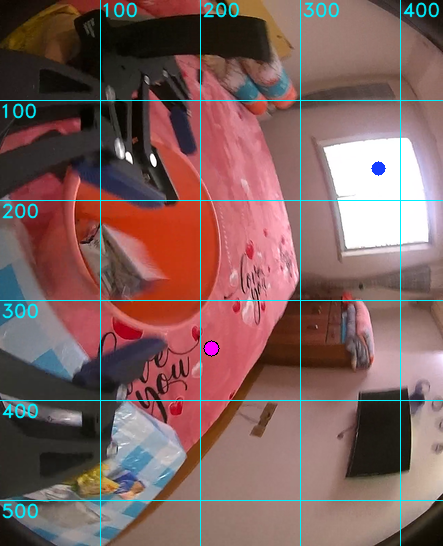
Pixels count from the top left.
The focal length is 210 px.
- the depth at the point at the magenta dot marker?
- approximately 0.62 m
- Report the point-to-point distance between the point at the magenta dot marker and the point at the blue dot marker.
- approximately 2.69 m
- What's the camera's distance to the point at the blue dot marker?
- approximately 1.71 m
